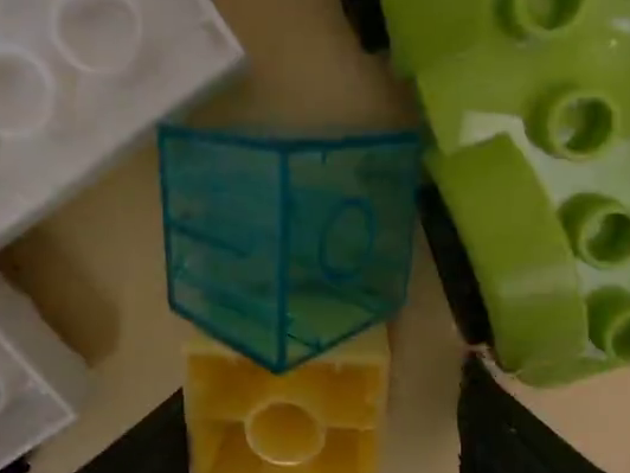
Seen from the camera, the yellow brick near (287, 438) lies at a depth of 75 mm.
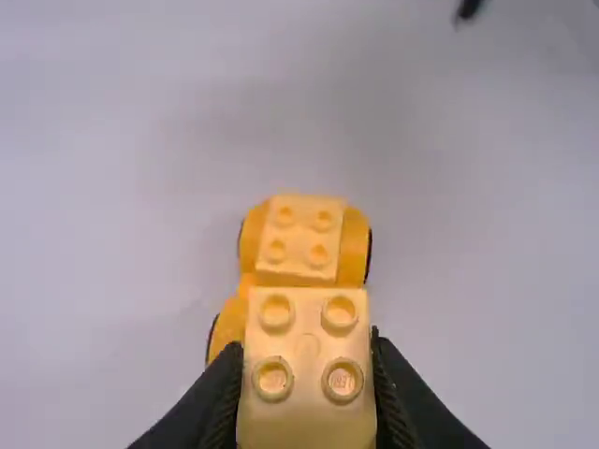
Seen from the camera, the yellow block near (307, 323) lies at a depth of 92 mm.
